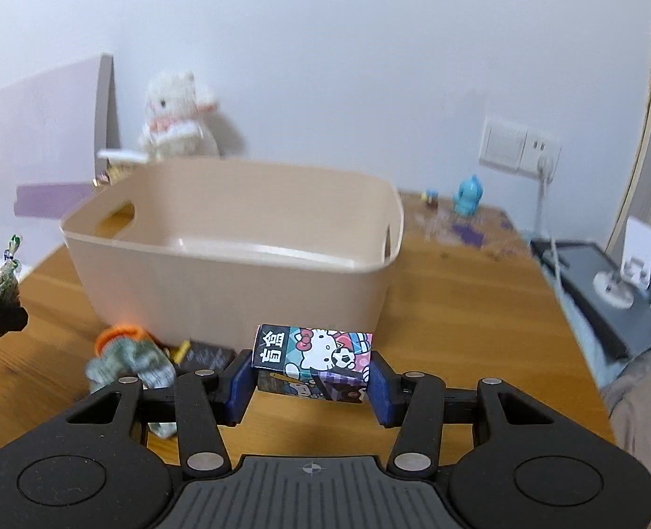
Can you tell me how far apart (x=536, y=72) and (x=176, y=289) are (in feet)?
2.25

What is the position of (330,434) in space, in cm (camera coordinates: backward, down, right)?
(-24.0, 12.6, 0.4)

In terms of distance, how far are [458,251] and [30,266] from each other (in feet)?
3.60

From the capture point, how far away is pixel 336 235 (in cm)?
41.3

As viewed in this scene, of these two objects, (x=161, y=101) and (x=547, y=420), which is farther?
(x=161, y=101)

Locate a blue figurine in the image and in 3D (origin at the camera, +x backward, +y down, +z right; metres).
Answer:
(469,195), at (-0.578, -0.123, 0.255)

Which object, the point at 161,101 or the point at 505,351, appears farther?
the point at 161,101

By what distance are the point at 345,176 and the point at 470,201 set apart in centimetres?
31.1

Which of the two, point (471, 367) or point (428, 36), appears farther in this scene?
point (428, 36)

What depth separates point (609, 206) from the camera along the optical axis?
59.9 centimetres

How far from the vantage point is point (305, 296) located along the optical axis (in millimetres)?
224

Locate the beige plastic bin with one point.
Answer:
(239, 249)

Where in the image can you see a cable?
[544,171]

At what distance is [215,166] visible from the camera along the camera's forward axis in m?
0.39

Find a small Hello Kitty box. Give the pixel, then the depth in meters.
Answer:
(314, 355), 0.126 meters

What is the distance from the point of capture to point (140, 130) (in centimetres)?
66.8

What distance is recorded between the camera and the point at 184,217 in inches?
16.83

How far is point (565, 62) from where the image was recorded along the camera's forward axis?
47.0cm

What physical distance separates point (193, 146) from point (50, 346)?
41.6cm

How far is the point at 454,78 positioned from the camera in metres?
0.54

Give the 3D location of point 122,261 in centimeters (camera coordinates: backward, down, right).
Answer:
(-22.7, -0.4, -14.8)
